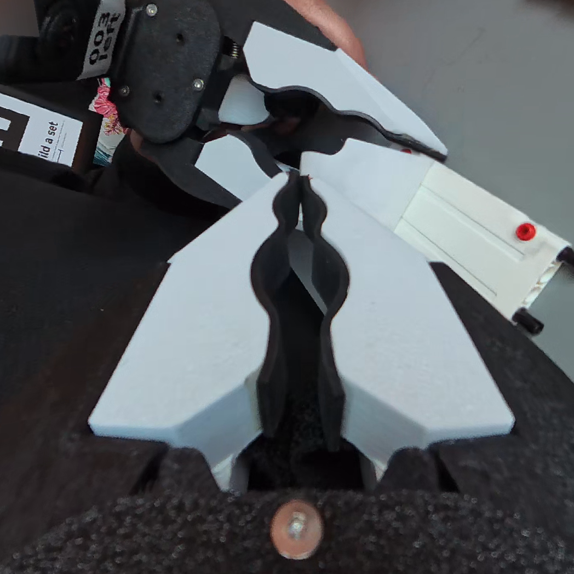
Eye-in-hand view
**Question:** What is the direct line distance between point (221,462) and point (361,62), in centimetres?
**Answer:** approximately 21.5 cm

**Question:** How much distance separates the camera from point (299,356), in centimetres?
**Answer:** approximately 23.1 cm

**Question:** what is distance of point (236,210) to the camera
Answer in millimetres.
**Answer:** approximately 112 mm

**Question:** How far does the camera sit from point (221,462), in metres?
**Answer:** approximately 0.078 m

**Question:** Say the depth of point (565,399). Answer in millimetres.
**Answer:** approximately 69 mm

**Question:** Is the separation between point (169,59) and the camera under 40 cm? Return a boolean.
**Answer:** true

